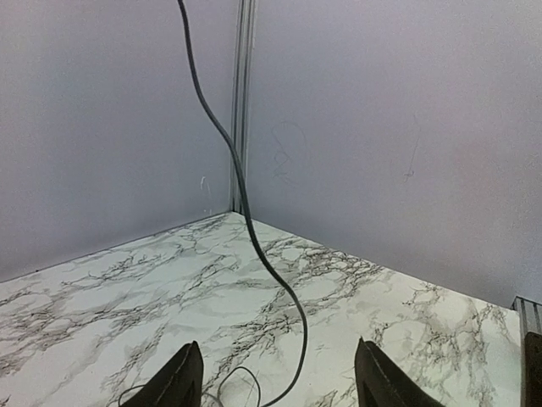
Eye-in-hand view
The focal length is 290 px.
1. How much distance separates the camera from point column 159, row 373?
6.9cm
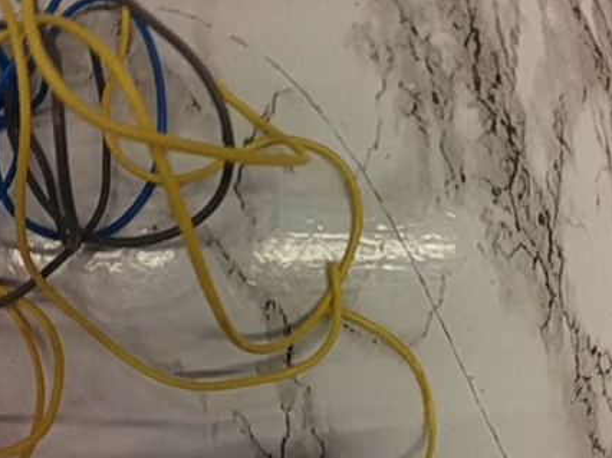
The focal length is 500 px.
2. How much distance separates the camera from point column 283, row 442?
11.0cm
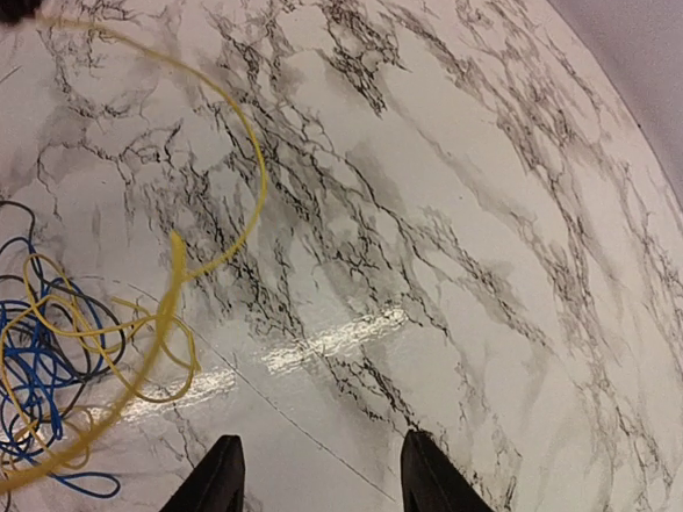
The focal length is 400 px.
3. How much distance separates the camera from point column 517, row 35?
34.0cm
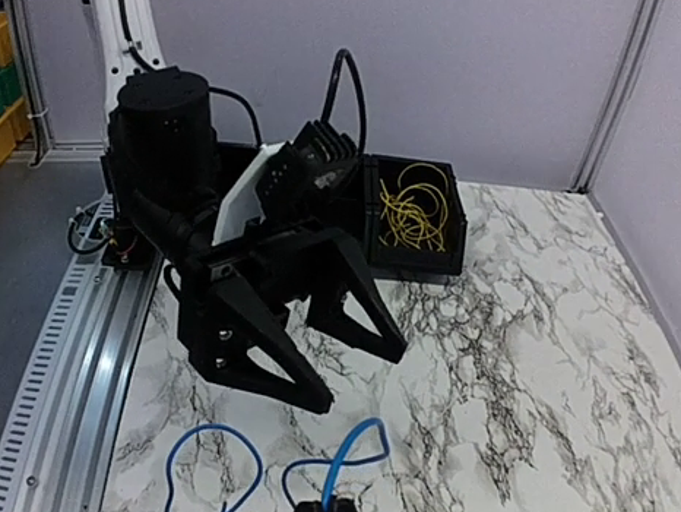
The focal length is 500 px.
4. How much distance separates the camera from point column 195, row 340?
26.5cm
